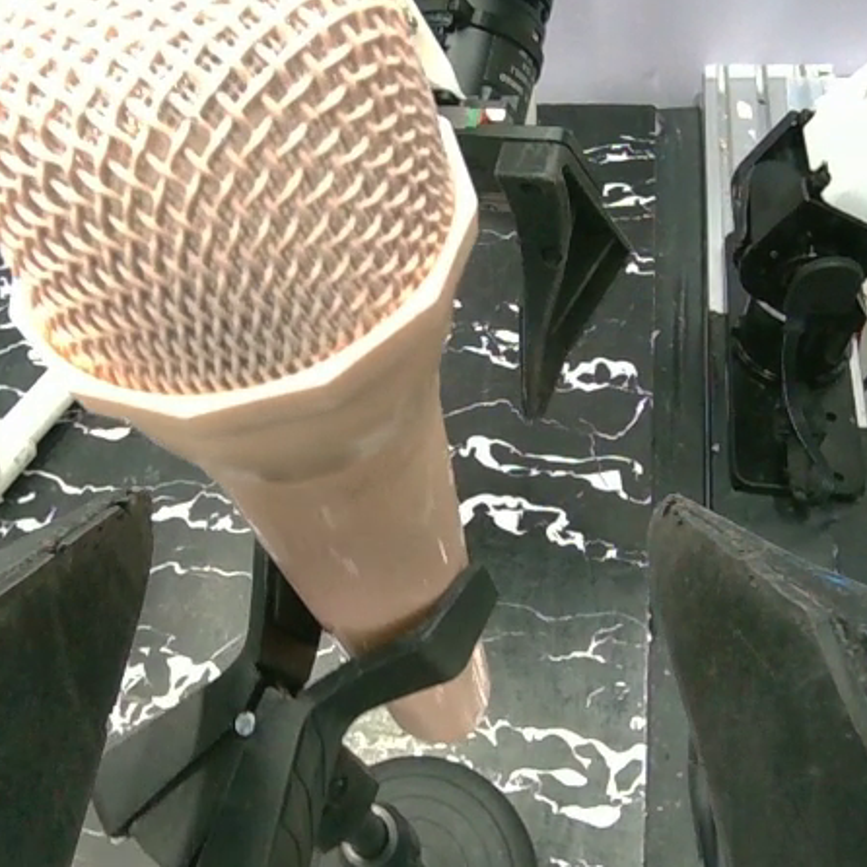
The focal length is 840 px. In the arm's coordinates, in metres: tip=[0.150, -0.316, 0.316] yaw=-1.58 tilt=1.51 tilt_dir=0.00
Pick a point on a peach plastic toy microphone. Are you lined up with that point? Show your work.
Peach plastic toy microphone: pixel (199, 137)
Where the gripper would land if it went straight down: (471, 822)
Error right in the picture ≈ -0.005 m
Error up in the picture ≈ -0.016 m (measured parallel to the ground, though from here the point appears above the landing spot)
Picture right, in the arm's axes = (cos(yaw), sin(yaw)) = (cos(-1.58), sin(-1.58)) = (-0.009, -1.000)
Picture up, in the arm's axes = (-sin(yaw), cos(yaw)) = (1.000, -0.009)
Move = error right × picture right + error up × picture up = -0.005 × (-0.009, -1.000) + (-0.016) × (1.000, -0.009) = (-0.016, 0.005) m
Target = tip + move = (0.150, -0.316) + (-0.016, 0.005) = (0.134, -0.311) m
Length of the move = √((-0.016)² + 0.005²) = 0.017 m
Lined up (within 0.02 m)? 0.017 < 0.02, so yes
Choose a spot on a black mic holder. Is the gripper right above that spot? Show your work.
Black mic holder: pixel (234, 784)
Where the gripper would land if it went straight down: (471, 822)
Error right in the picture ≈ -0.031 m
Error up in the picture ≈ -0.041 m (measured parallel to the ground, though from here the point appears above the landing spot)
Picture right, in the arm's axes = (cos(yaw), sin(yaw)) = (cos(-1.58), sin(-1.58)) = (-0.009, -1.000)
Picture up, in the arm's axes = (-sin(yaw), cos(yaw)) = (1.000, -0.009)
Move = error right × picture right + error up × picture up = -0.031 × (-0.009, -1.000) + (-0.041) × (1.000, -0.009) = (-0.041, 0.031) m
Target = tip + move = (0.150, -0.316) + (-0.041, 0.031) = (0.109, -0.285) m
Length of the move = √((-0.041)² + 0.031²) = 0.051 m
Lined up (within 0.02 m)? 0.051 ≥ 0.02, so no
